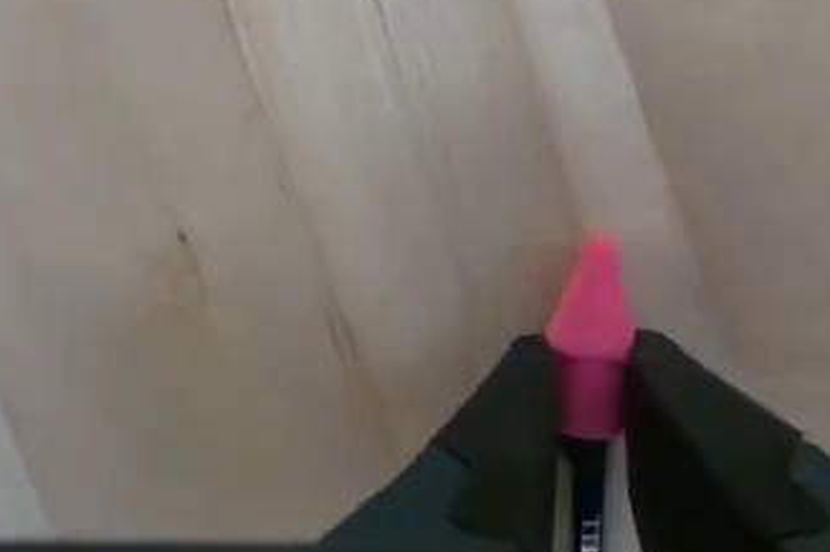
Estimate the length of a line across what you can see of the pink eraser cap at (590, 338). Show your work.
True size ≈ 2.6 cm
Endpoints: (590, 239), (590, 439)
Size in pixels = 439 - 239 = 200 px
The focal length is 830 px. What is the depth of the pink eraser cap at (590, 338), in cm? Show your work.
Depth = focal length × true size / size in pixels = 830 × 2.6 / 200 = 10.8 cm
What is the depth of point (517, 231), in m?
0.109
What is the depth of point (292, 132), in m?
0.107
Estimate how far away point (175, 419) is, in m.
0.109
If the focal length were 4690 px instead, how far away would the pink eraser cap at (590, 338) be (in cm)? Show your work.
Depth = focal length × true size / size in pixels = 4690 × 2.6 / 200 = 61.0 cm
